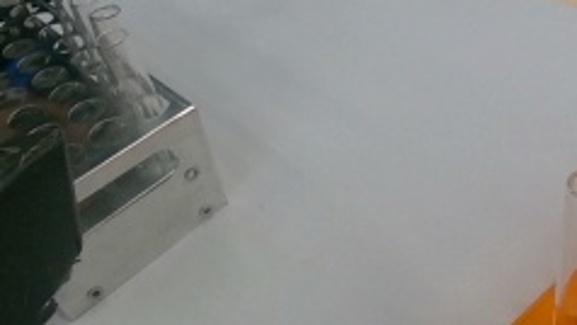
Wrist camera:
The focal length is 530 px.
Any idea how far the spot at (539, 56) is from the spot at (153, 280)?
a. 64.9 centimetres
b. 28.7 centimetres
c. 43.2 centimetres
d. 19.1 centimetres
b. 28.7 centimetres
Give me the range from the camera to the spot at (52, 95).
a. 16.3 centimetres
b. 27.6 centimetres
b. 27.6 centimetres
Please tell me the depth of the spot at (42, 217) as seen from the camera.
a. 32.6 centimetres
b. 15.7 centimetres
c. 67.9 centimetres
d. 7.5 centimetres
d. 7.5 centimetres
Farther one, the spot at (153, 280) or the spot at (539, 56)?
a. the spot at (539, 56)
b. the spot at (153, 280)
a. the spot at (539, 56)
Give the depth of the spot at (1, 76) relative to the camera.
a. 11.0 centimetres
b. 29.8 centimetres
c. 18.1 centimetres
b. 29.8 centimetres
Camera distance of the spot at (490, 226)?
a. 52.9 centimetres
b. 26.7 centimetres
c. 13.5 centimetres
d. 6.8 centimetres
b. 26.7 centimetres
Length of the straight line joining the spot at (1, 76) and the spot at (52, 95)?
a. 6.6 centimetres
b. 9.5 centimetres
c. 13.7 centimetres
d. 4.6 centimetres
d. 4.6 centimetres
